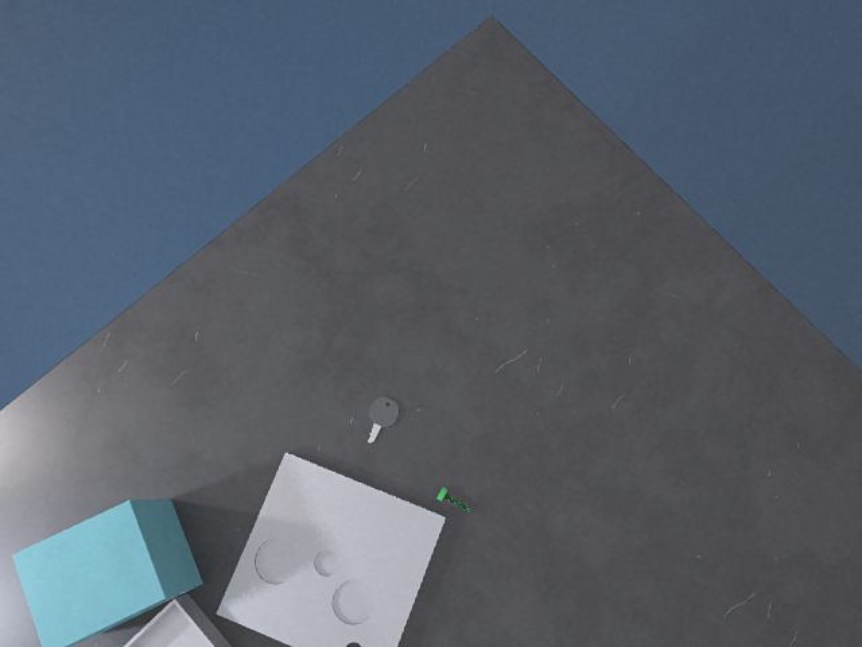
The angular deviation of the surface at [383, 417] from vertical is 90°.
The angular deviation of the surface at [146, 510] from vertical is 0°.
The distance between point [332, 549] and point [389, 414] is 14 cm.
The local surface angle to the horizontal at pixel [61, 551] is 0°.
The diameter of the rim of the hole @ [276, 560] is 4 cm.
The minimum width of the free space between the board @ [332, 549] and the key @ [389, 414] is 4 cm.
